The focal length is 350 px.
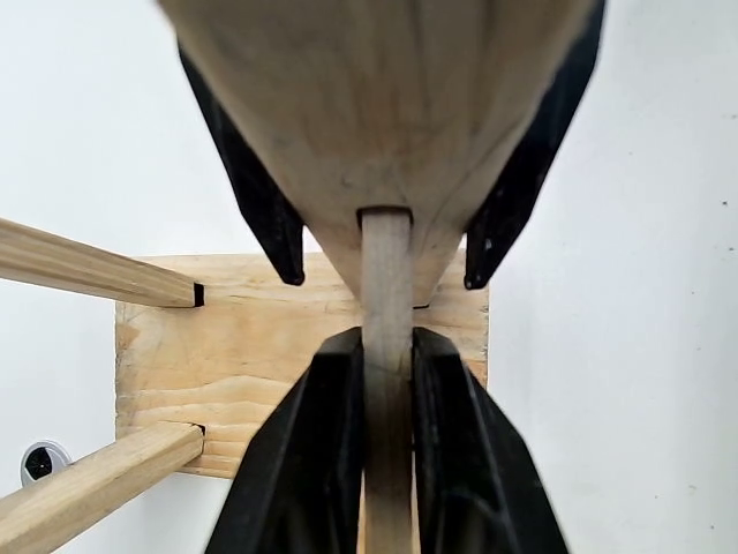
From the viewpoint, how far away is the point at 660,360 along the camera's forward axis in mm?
180

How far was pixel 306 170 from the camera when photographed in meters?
0.061

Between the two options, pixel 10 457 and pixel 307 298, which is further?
pixel 10 457

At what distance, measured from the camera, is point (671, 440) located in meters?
0.179

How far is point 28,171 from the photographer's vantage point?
0.852ft

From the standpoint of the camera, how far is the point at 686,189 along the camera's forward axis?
17.8cm

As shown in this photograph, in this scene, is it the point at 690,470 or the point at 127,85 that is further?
the point at 127,85

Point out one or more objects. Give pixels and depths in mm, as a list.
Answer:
- short crossbar (390,289): 78 mm

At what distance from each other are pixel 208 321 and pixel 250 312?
25mm

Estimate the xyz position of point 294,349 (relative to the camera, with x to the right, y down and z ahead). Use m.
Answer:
(-0.044, 0.023, 0.179)

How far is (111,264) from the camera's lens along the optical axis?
0.146 meters

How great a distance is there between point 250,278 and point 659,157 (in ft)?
0.729

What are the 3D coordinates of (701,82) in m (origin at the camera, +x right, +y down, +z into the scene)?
(0.166, -0.115, 0.177)

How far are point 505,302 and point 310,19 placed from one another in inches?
6.98

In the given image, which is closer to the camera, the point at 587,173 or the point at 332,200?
the point at 332,200

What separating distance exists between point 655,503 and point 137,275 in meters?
0.279

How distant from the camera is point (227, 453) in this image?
185 mm

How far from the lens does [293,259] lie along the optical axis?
0.295 feet
